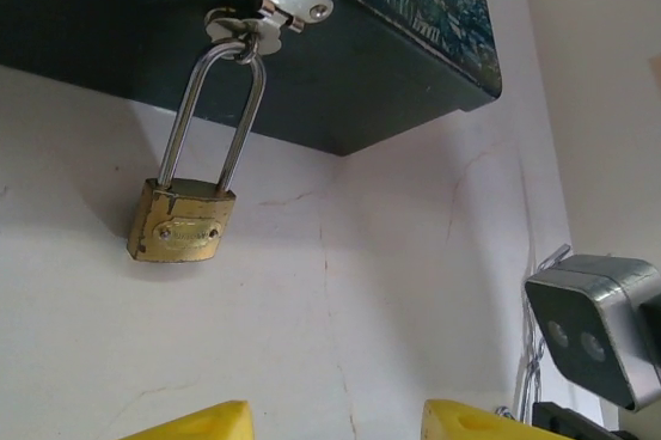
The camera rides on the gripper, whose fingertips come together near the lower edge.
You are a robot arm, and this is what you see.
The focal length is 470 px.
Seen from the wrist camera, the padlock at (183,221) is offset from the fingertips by 4.8 centimetres to the left.
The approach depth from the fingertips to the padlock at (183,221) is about 6.8 centimetres.
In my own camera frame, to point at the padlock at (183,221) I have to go up.
